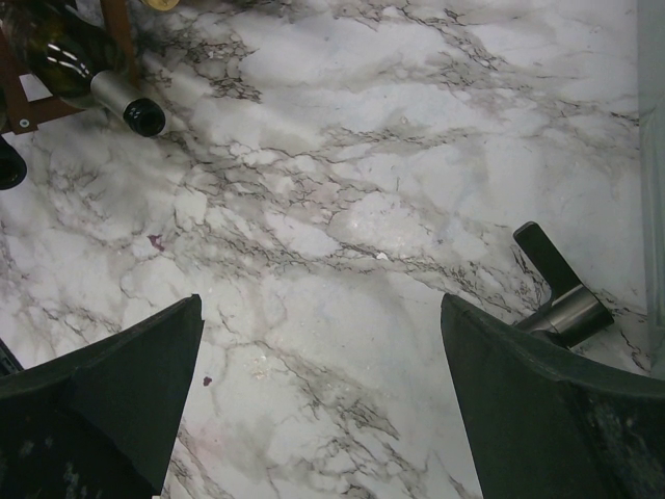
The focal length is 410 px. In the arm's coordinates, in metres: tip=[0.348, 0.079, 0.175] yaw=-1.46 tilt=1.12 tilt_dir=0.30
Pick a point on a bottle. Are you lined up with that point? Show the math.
Bottle: pixel (79, 62)
Going straight down, the gripper lands at: (410, 323)
Error right in the picture ~ -0.247 m
Error up in the picture ~ 0.221 m
Picture right, in the arm's axes = (cos(yaw), sin(yaw)) = (cos(-1.46), sin(-1.46)) = (0.111, -0.994)
Picture up, in the arm's axes = (-sin(yaw), cos(yaw)) = (0.994, 0.111)
Move = error right * picture right + error up * picture up = -0.247 * (0.111, -0.994) + 0.221 * (0.994, 0.111) = (0.192, 0.270) m
Target = tip + move = (0.348, 0.079) + (0.192, 0.270) = (0.540, 0.349) m
Length of the move = sqrt(0.192**2 + 0.270**2) = 0.331 m
Lined up (within 0.02 m)? 0.331 >= 0.02, so no
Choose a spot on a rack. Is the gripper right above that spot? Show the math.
Rack: pixel (26, 113)
Going straight down, the gripper lands at: (410, 323)
Error right in the picture ~ -0.332 m
Error up in the picture ~ 0.200 m
Picture right, in the arm's axes = (cos(yaw), sin(yaw)) = (cos(-1.46), sin(-1.46)) = (0.111, -0.994)
Picture up, in the arm's axes = (-sin(yaw), cos(yaw)) = (0.994, 0.111)
Move = error right * picture right + error up * picture up = -0.332 * (0.111, -0.994) + 0.200 * (0.994, 0.111) = (0.162, 0.352) m
Target = tip + move = (0.348, 0.079) + (0.162, 0.352) = (0.510, 0.431) m
Length of the move = sqrt(0.162**2 + 0.352**2) = 0.387 m
Lined up (within 0.02 m)? 0.387 >= 0.02, so no
